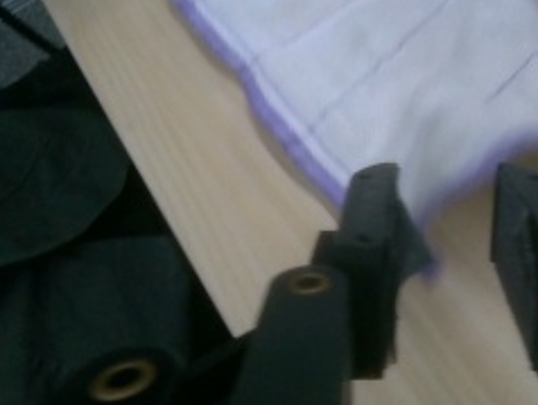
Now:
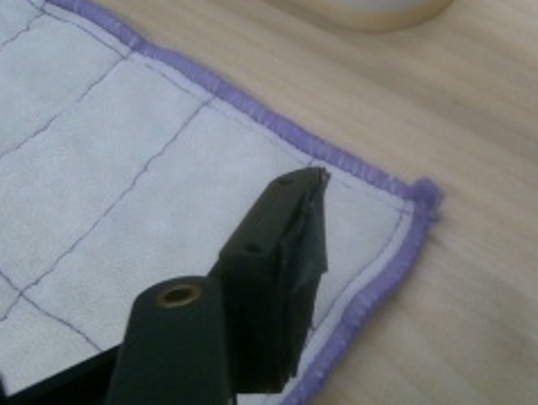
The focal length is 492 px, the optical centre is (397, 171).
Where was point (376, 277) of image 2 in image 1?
out of view
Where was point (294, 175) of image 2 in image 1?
on the gripper
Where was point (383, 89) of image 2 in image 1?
out of view
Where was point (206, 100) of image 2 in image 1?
out of view
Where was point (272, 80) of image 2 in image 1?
out of view
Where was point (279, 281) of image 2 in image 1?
on the gripper
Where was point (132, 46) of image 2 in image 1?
out of view
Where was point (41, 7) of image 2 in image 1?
out of view
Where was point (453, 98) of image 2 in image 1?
out of view
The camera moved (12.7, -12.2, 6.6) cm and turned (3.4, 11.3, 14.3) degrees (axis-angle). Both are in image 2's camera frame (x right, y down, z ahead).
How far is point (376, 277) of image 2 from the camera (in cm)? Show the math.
Same point in image 1: out of view, so can't triangulate
Depth ≈ 14.5 cm
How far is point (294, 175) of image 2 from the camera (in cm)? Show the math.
Same point in image 1: it moves with the camera, so can't triangulate
Depth ≈ 9.5 cm
